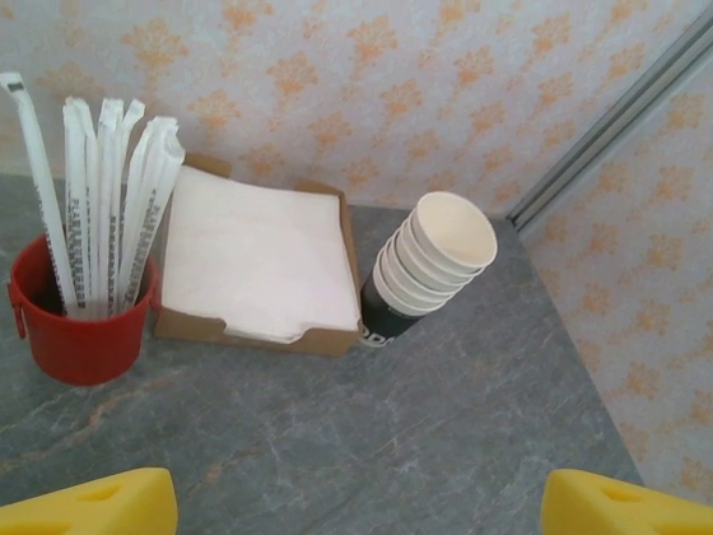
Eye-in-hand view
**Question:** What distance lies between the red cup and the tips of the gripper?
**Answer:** 37.2 centimetres

